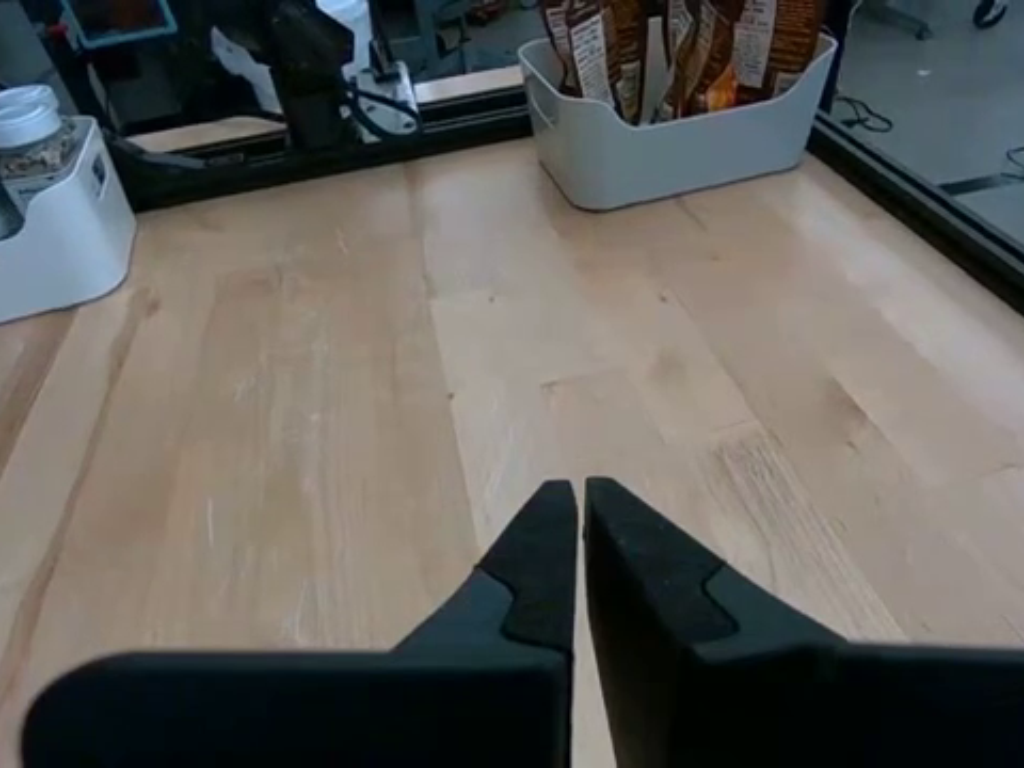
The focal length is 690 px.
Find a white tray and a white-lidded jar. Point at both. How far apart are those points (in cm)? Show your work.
White tray: at (617, 163), depth ≈ 45.4 cm
White-lidded jar: at (33, 139), depth ≈ 42.8 cm
Offset in the image plane ≈ 37.0 cm
Depth offset = 45.4 - 42.8 = 2.6 cm
Total distance = √(offset in the image plane² + depth offset²) = √(37.0² + 2.6²) = 37.1 cm
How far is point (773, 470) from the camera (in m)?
0.301
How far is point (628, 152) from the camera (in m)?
0.451
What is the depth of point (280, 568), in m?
0.291
